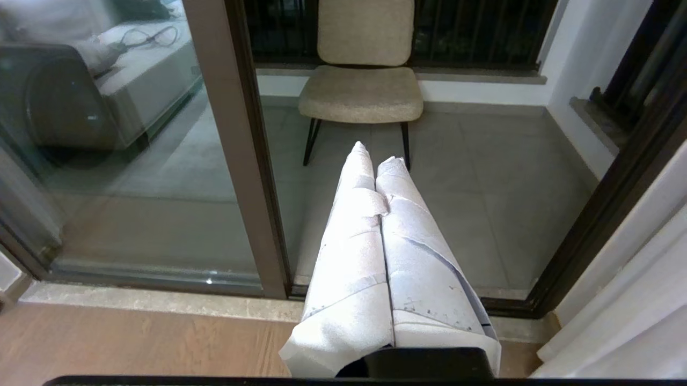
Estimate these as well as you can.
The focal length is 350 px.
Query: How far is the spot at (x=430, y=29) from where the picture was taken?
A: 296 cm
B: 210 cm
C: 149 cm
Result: B
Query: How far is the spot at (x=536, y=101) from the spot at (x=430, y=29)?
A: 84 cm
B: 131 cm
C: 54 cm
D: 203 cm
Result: A
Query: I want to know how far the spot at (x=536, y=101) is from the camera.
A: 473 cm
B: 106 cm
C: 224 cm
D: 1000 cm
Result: C
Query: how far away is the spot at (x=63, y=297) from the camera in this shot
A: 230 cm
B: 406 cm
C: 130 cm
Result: C
